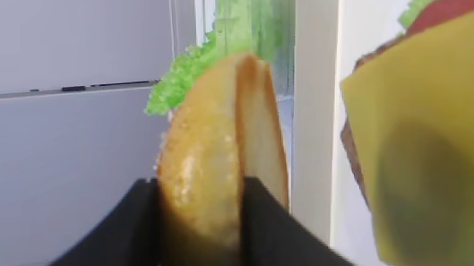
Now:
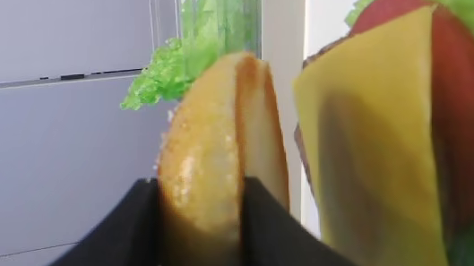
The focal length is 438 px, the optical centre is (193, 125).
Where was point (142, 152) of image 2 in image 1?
[146, 164]
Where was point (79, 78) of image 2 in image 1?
[84, 89]
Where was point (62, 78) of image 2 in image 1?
[64, 89]
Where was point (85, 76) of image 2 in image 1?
[87, 88]
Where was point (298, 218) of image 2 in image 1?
[329, 223]
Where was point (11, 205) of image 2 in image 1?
[12, 219]
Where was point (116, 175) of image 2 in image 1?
[119, 187]
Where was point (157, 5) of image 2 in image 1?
[177, 14]
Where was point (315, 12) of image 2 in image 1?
[350, 17]
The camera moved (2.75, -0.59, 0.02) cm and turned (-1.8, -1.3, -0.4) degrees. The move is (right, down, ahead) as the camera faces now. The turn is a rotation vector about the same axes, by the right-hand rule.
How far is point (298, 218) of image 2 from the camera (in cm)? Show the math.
In image 1: (329, 223)
Lens distortion: small
Without the rotation = (329, 223) rotated by (1.8, 1.3, 0.4) degrees = (338, 210)
Shift in x = 338 − 298 = 40 px
Pixels from centre = 338 − 193 = 145 px
Depth = (focal length × move right − pixels from centre × move ahead) ÷ shift = (438 × 2.75 − 145 × 0.02) ÷ 40 = (1204.5 − 2.9) ÷ 40 = 1201.6 ÷ 40 = 30.0 cm
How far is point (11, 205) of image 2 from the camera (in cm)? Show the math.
In image 1: (12, 219)
Lens distortion: small
Without the rotation = (12, 219) rotated by (1.8, 1.3, 0.4) degrees = (24, 203)
Shift in x = 24 − 11 = 13 px
Pixels from centre = 24 − 193 = -169 px
Depth = (focal length × move right − pixels from centre × move ahead) ÷ shift = (438 × 2.75 − (-169) × 0.02) ÷ 13 = (1204.5 − (-3.38)) ÷ 13 = 1207.88 ÷ 13 = 92.9 cm
